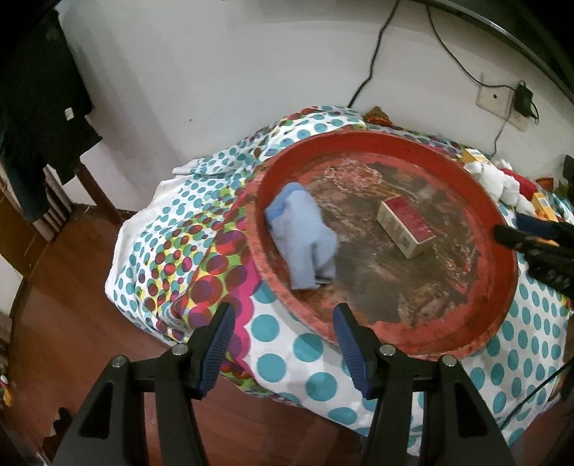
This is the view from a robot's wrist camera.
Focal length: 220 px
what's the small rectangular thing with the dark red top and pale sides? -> a small box
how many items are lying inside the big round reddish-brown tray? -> two
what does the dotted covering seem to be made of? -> fabric
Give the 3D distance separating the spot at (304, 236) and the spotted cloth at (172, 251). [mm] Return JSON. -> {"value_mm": 298}
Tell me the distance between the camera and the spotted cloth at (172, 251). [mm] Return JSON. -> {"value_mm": 368}
